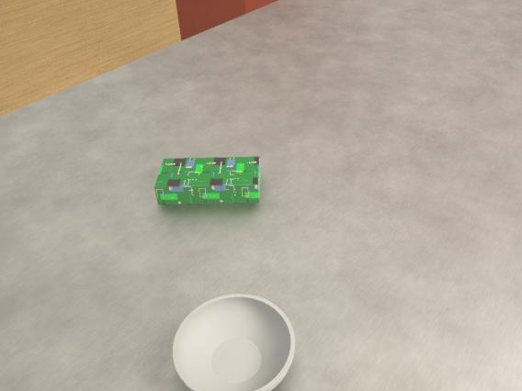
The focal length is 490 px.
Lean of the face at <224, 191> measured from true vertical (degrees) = 0
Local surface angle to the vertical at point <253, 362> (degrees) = 90
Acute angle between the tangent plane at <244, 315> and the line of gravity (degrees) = 50
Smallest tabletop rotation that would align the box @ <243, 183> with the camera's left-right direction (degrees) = 1
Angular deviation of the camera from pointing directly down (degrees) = 51
